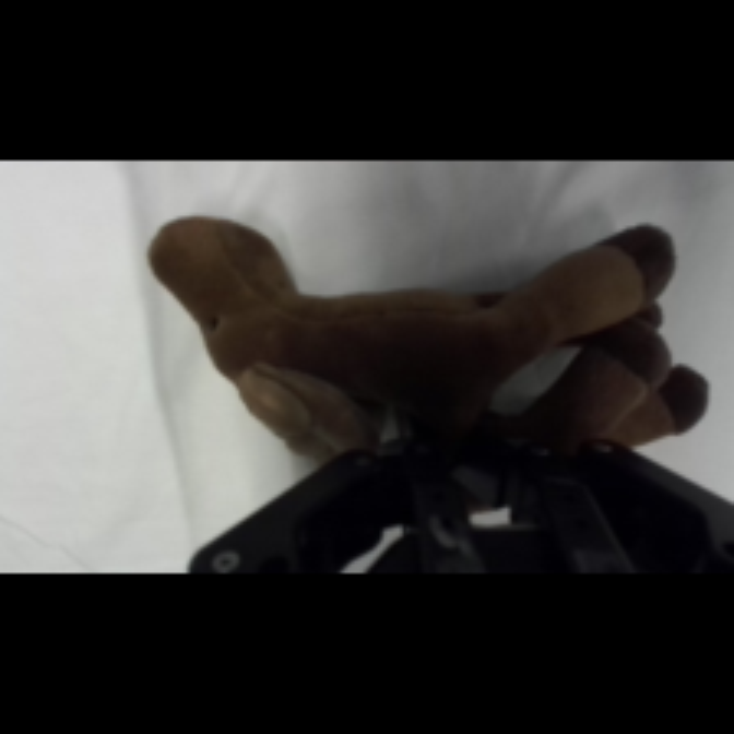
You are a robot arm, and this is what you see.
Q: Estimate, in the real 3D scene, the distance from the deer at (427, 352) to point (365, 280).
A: 3.0 inches
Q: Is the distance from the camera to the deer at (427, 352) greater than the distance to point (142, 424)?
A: no
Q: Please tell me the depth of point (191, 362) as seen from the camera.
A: 8.0 inches
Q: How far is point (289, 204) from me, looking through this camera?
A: 7.1 inches
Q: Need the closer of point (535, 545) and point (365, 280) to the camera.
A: point (535, 545)
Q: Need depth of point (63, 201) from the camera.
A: 7.3 inches
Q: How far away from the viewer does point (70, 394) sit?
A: 8.3 inches
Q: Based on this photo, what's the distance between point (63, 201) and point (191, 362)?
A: 3.7 inches
